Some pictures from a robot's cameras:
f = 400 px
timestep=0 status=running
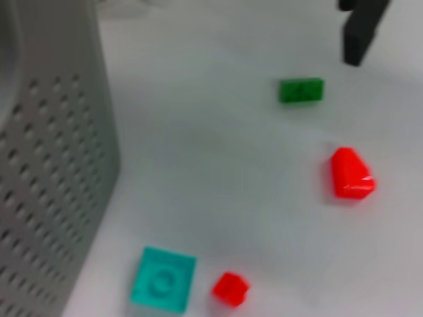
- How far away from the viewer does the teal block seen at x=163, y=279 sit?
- 233 millimetres.
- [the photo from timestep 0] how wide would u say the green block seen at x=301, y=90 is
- 18 millimetres.
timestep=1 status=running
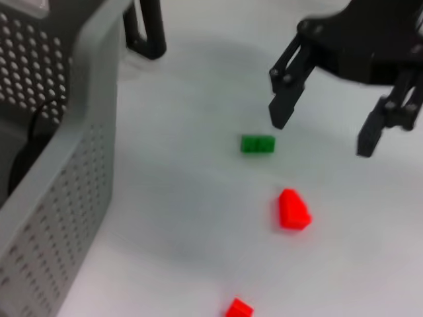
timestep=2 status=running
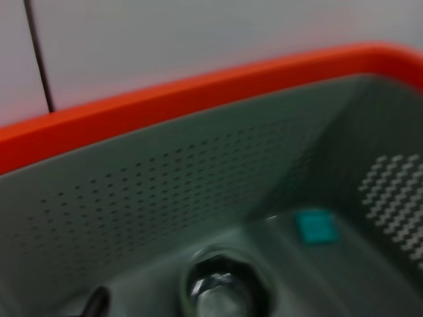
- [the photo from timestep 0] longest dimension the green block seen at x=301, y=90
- 33 millimetres.
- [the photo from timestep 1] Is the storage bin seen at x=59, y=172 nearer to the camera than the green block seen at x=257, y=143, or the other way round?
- The storage bin.
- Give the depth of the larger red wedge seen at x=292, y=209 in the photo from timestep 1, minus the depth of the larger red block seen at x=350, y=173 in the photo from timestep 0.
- 75 millimetres.
